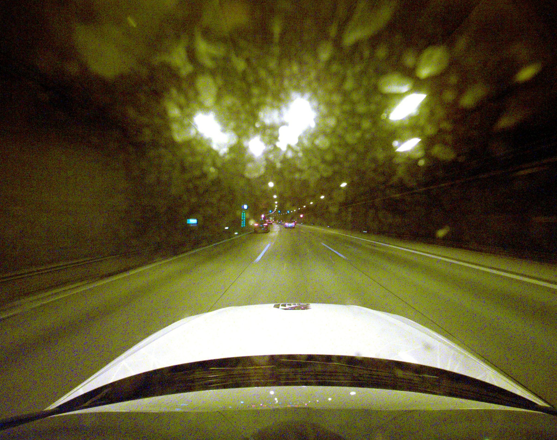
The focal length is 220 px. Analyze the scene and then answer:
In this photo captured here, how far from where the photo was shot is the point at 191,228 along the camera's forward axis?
1514 cm

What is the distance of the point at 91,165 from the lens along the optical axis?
7516mm

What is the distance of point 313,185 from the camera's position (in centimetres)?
2269

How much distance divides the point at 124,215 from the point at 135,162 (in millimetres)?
2237

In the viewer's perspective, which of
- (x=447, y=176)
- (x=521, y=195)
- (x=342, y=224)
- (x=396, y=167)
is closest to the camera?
(x=521, y=195)

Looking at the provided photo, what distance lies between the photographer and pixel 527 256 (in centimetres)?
763

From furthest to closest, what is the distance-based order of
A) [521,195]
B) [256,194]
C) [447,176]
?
[256,194]
[447,176]
[521,195]

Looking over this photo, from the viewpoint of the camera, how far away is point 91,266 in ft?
23.7

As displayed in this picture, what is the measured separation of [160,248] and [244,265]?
6.17 metres

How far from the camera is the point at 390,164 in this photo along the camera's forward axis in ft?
43.5

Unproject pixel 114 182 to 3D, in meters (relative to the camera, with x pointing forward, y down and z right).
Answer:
(8.46, -1.33, -5.97)

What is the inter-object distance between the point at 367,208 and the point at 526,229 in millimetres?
17823

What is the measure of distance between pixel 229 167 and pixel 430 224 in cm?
1428

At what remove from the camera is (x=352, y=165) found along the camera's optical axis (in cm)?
1404

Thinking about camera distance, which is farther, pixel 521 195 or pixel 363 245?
pixel 363 245

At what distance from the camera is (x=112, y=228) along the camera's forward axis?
8.41m

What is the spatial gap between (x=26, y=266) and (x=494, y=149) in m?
17.5

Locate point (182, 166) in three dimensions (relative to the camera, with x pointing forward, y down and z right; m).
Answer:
(13.70, -3.16, -5.73)

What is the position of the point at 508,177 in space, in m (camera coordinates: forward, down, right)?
(9.40, -1.85, 10.15)

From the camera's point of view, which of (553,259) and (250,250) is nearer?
(553,259)

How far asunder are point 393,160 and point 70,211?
13847 mm

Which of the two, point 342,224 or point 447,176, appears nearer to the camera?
point 447,176

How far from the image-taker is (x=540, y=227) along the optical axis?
26.5 feet
